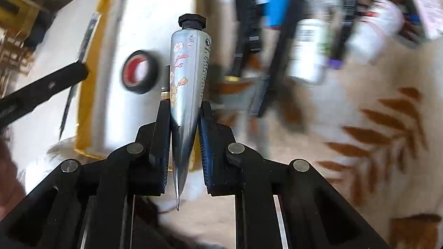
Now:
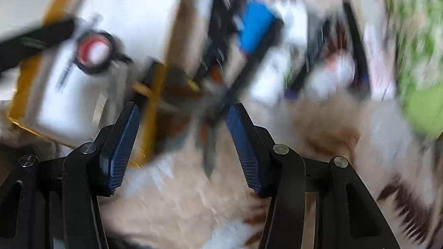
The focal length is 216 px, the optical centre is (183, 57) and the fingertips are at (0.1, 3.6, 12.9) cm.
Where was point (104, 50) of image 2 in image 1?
[146, 67]
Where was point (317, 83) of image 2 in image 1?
[363, 42]
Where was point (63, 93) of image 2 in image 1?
[122, 117]
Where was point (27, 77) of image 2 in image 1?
[86, 110]
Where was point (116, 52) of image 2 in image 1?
[158, 66]
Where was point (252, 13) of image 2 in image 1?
out of view
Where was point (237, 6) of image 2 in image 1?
out of view
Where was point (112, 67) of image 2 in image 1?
[158, 81]
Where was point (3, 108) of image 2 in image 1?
[71, 145]
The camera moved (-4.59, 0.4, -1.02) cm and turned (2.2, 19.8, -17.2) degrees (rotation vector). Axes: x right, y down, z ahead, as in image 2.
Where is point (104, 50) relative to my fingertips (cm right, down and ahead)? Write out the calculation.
Same point in image 1: (146, 67)
Lens distortion: too large to triangulate
Depth by eye ≈ 26.6 cm
Right of the camera ≈ -10.2 cm
Down from the camera ≈ -0.9 cm
From the fingertips = (right, down, depth) - fingertips = (-10.2, -0.9, 26.6) - (0.1, 3.6, 12.9) = (-10.3, -4.5, 13.7) cm
Between the fingers? no
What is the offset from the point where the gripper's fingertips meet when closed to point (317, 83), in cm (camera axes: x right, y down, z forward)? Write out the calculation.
Same point in image 1: (363, 42)
Lens distortion: too large to triangulate
Depth by eye ≈ 19.5 cm
Right of the camera ≈ 14.2 cm
Down from the camera ≈ 2.8 cm
From the fingertips = (right, down, depth) - fingertips = (14.2, 2.8, 19.5) - (0.1, 3.6, 12.9) = (14.1, -0.8, 6.6) cm
Between the fingers? no
